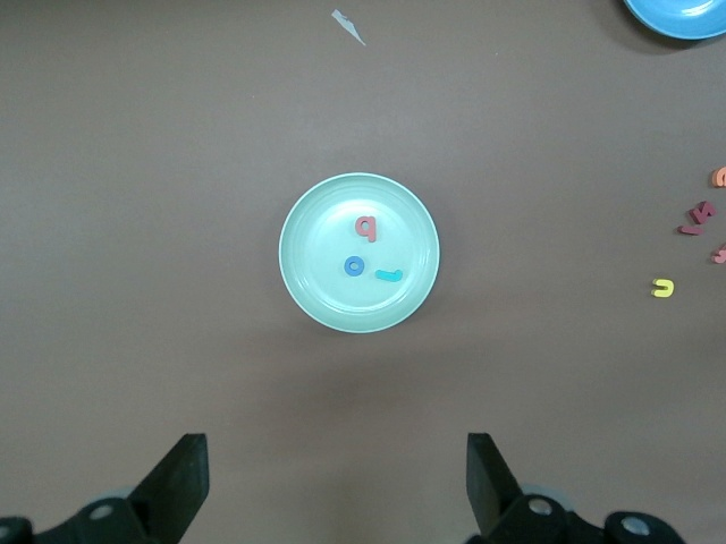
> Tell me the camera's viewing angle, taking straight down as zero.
8 degrees
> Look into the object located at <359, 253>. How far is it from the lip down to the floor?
2.1 cm
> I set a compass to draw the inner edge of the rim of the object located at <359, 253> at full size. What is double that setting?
18.6 cm
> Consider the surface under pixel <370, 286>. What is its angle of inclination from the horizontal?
3 degrees
